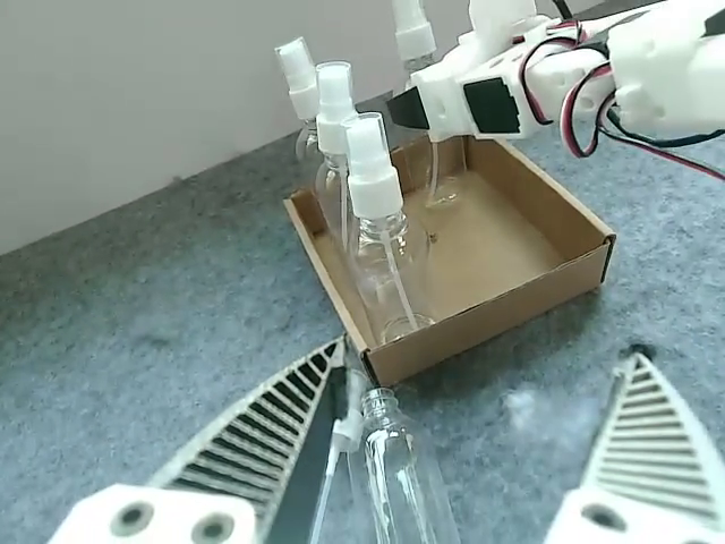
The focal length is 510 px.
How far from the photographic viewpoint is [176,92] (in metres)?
0.441

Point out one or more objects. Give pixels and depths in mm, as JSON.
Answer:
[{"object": "uncapped bottle", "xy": [397, 477], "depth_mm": 256}]

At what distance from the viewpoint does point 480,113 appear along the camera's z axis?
242 millimetres

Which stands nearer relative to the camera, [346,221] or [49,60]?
[346,221]

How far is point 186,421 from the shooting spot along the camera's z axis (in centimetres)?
30.6

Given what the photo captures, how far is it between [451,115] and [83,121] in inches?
12.91

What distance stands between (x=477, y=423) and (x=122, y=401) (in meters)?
0.221

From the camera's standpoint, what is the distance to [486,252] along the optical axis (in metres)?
0.337

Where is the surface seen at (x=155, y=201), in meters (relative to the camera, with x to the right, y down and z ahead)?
(-0.189, -0.064, 0.469)

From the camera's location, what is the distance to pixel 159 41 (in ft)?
1.355

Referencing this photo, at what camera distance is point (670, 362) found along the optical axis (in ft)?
0.866

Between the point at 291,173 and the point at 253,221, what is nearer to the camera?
the point at 253,221

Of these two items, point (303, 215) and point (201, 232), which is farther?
point (201, 232)

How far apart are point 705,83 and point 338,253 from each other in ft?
0.779

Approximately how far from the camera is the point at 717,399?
0.246 m

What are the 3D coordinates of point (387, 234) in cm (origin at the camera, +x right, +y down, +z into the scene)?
(1.2, -1.7, 23.1)

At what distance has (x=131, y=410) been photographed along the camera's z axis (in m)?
0.320

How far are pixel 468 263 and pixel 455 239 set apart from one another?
24 millimetres
